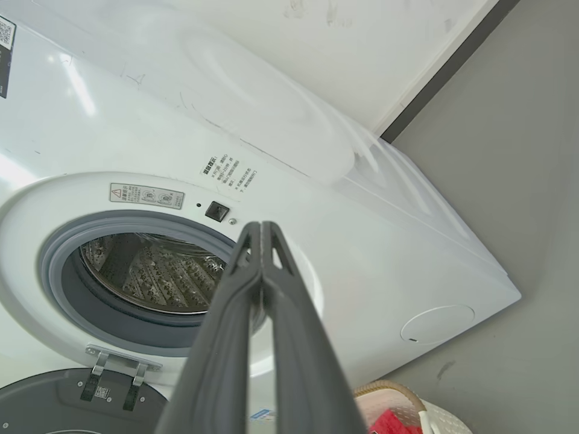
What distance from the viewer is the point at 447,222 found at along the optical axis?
1.774 ft

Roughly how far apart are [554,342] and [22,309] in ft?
2.629

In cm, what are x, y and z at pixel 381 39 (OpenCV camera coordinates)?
(23.3, -45.4, 77.5)

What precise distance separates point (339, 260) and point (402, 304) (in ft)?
0.473

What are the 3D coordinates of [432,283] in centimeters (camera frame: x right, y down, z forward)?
(19.5, 9.2, 43.2)

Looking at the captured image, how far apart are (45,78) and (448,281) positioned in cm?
51.3

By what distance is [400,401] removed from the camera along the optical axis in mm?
481

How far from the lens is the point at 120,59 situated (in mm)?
247

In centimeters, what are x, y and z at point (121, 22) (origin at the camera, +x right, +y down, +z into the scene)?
(-19.2, -22.4, 31.7)

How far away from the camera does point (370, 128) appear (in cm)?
92.9

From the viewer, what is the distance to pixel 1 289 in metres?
0.395

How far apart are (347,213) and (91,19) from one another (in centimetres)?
33.5

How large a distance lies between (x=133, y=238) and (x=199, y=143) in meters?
0.634

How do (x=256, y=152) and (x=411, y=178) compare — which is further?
(x=411, y=178)

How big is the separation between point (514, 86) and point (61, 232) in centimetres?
88.4

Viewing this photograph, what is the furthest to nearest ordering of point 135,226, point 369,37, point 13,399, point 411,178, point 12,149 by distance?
point 369,37
point 411,178
point 13,399
point 135,226
point 12,149

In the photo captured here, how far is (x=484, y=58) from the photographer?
0.772 meters

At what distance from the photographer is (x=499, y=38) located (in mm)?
755

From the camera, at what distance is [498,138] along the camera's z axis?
654 mm

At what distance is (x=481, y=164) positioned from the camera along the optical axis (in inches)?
26.11

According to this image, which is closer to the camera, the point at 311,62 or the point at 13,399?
the point at 13,399

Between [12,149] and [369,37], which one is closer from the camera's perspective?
[12,149]

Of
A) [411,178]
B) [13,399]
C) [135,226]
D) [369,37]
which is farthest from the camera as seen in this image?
[369,37]
